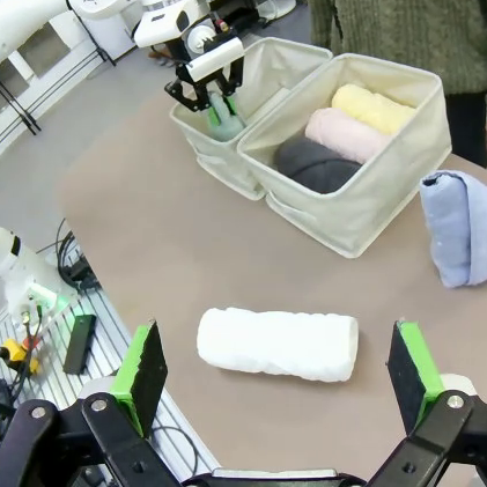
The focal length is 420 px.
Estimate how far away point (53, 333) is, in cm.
95.0
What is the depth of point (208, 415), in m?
0.55
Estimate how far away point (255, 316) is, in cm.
53.7
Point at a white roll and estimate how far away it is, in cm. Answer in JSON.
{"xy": [279, 341], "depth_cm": 49.5}
